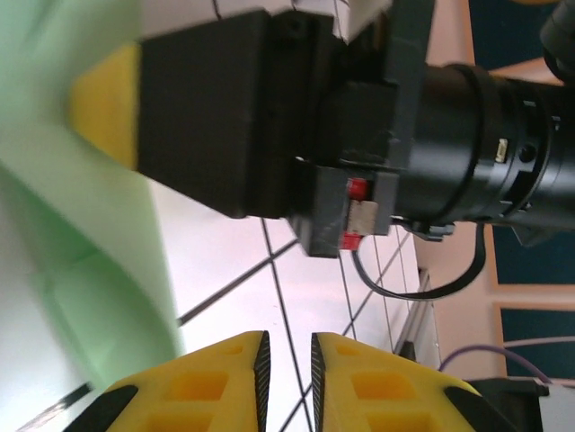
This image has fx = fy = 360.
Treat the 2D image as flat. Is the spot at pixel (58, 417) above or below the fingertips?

In the 2D image, the spot at pixel (58, 417) is below the fingertips.

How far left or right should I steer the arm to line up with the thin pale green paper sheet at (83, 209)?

Measured left/right from the fingertips, the thin pale green paper sheet sits 2.9 inches to the left.

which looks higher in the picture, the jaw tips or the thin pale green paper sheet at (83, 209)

In the picture, the thin pale green paper sheet at (83, 209) appears higher than the jaw tips.

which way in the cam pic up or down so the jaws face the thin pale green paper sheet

Judging by the wrist camera, the tool tip reaches alignment with the thin pale green paper sheet by moving up.

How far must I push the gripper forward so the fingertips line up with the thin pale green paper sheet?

The remaining forward travel before the fingers are even with the thin pale green paper sheet is 1.7 inches.

